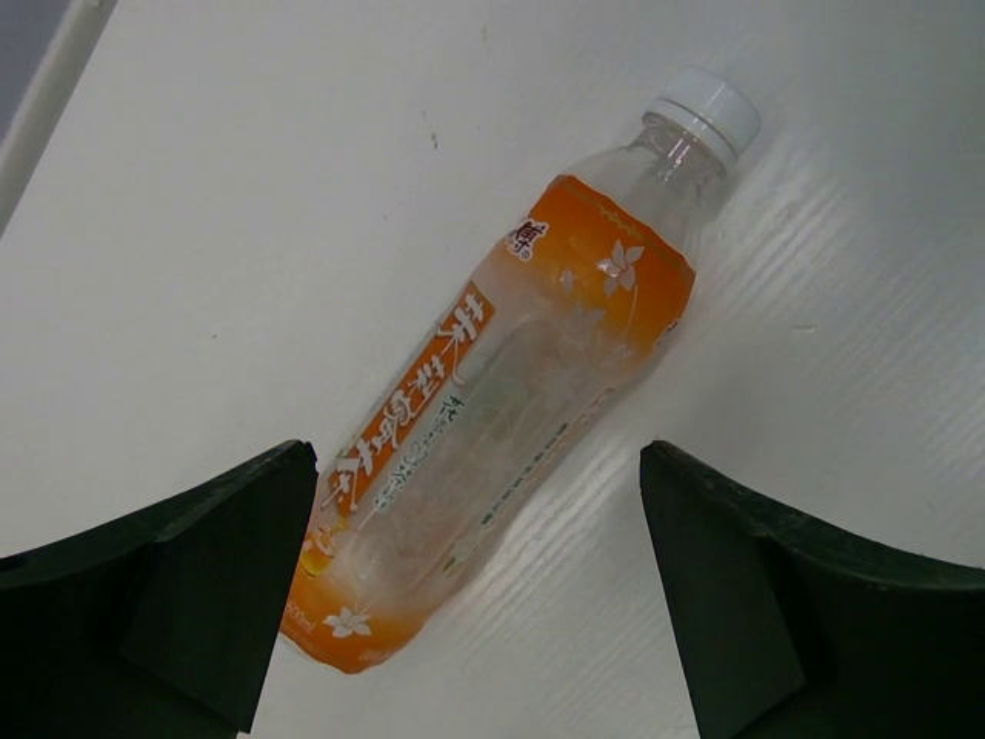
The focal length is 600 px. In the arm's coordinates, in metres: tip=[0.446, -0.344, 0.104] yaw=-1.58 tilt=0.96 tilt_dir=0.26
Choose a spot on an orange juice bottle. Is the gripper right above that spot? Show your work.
Orange juice bottle: at (565, 311)
Going straight down, the gripper lands at: (505, 437)
Gap right in the image ≈ 0.020 m
Gap up in the image ≈ 0.034 m
Image right, in the arm's axes = (cos(yaw), sin(yaw)) = (cos(-1.58), sin(-1.58)) = (-0.009, -1.000)
Image up, in the arm's axes = (-sin(yaw), cos(yaw)) = (1.000, -0.009)
Move = gap right × image right + gap up × image up = 0.020 × (-0.009, -1.000) + 0.034 × (1.000, -0.009) = (0.034, -0.020) m
Goal = tip + move = (0.446, -0.344) + (0.034, -0.020) = (0.480, -0.364) m
Length of the move = √(0.034² + (-0.020)²) = 0.039 m
Lined up (within 0.02 m)? 0.039 ≥ 0.02, so no
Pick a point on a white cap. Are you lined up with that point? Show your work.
White cap: at (702, 103)
Going straight down, the gripper lands at: (505, 437)
Gap right in the image ≈ 0.054 m
Gap up in the image ≈ 0.091 m
Image right, in the arm's axes = (cos(yaw), sin(yaw)) = (cos(-1.58), sin(-1.58)) = (-0.009, -1.000)
Image up, in the arm's axes = (-sin(yaw), cos(yaw)) = (1.000, -0.009)
Move = gap right × image right + gap up × image up = 0.054 × (-0.009, -1.000) + 0.091 × (1.000, -0.009) = (0.091, -0.055) m
Goal = tip + move = (0.446, -0.344) + (0.091, -0.055) = (0.537, -0.399) m
Length of the move = √(0.091² + (-0.055)²) = 0.106 m
Lined up (within 0.02 m)? 0.106 ≥ 0.02, so no
